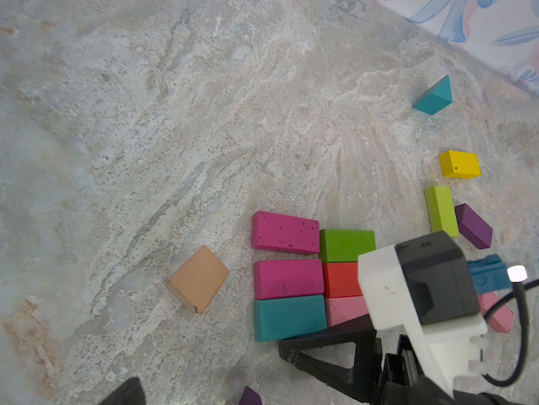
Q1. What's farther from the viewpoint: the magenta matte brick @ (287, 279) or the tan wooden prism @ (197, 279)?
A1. The magenta matte brick.

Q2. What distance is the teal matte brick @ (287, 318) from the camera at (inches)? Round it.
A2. 9 in.

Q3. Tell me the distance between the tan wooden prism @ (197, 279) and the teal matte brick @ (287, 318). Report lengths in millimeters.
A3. 80 mm.

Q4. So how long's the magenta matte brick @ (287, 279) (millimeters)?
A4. 62 mm.

